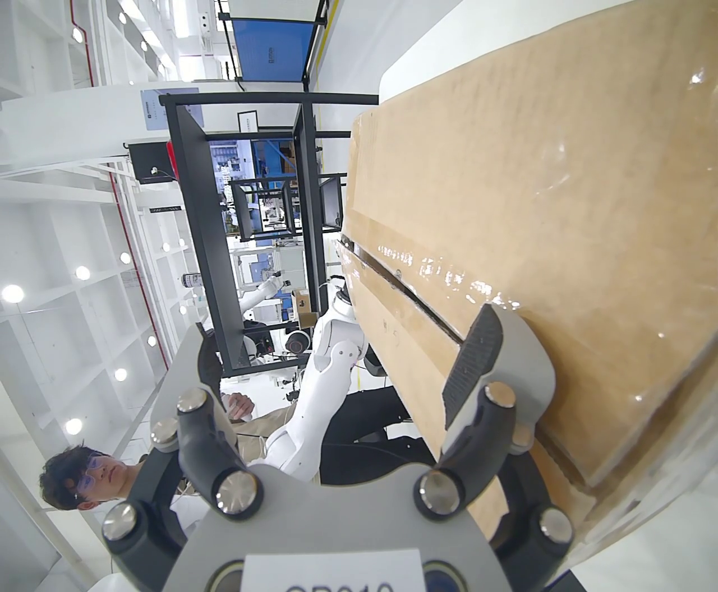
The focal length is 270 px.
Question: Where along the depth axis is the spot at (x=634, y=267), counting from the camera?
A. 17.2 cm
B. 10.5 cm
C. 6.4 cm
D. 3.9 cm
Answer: C

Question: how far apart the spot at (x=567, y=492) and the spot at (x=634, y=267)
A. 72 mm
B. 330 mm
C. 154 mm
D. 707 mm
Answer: A

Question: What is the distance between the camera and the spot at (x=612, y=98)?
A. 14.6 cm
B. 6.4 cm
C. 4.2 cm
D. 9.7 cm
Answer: B

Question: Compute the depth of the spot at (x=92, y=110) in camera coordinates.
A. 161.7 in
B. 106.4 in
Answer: B

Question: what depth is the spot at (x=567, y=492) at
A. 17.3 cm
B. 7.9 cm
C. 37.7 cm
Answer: B

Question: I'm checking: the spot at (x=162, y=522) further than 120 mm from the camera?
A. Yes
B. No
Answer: B

